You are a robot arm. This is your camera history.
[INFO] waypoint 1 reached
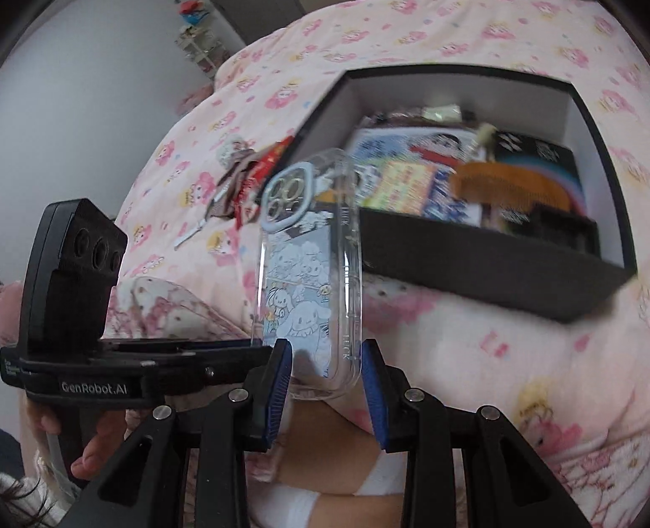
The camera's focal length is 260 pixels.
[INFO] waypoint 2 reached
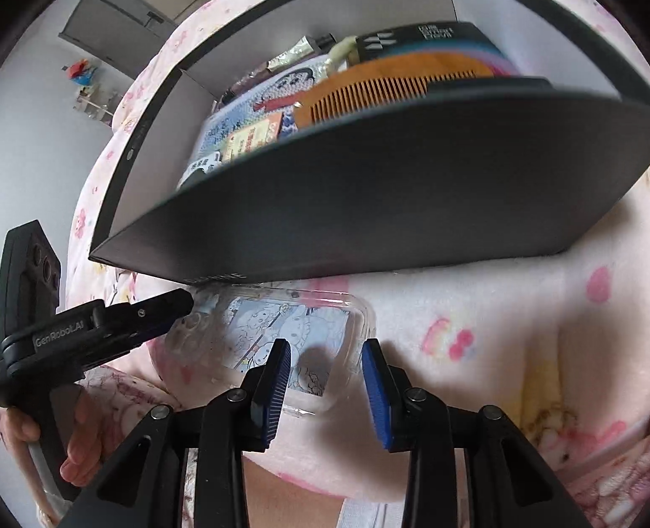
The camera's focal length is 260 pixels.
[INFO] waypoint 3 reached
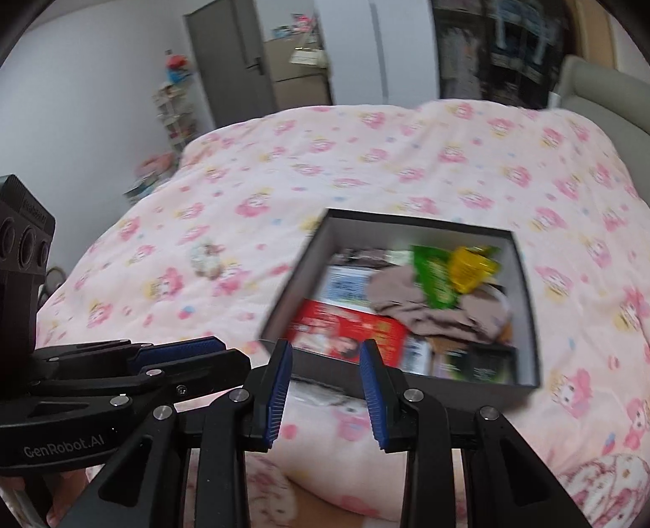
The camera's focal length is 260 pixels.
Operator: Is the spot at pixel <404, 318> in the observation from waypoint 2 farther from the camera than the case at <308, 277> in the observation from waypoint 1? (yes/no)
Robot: no
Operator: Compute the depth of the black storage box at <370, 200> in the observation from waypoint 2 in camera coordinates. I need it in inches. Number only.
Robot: 2.8
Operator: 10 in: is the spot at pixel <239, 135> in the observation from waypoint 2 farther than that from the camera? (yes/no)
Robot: no
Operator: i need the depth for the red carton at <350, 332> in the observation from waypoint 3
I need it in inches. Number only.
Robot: 11.7
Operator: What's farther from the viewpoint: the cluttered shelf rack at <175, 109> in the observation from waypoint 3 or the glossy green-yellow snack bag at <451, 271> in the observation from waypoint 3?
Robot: cluttered shelf rack
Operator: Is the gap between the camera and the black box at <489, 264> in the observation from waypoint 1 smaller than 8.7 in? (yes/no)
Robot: yes
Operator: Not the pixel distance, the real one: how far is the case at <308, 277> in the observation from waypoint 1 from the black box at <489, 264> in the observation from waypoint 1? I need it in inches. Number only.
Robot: 4.6
